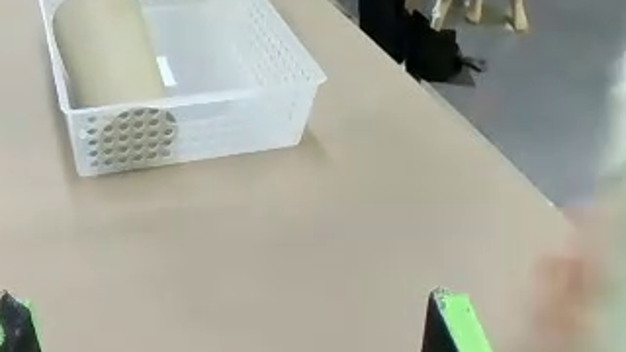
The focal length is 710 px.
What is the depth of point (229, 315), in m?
0.442
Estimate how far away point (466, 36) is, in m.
2.920
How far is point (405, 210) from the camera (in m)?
0.550
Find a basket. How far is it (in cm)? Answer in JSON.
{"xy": [239, 34], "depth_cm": 72.9}
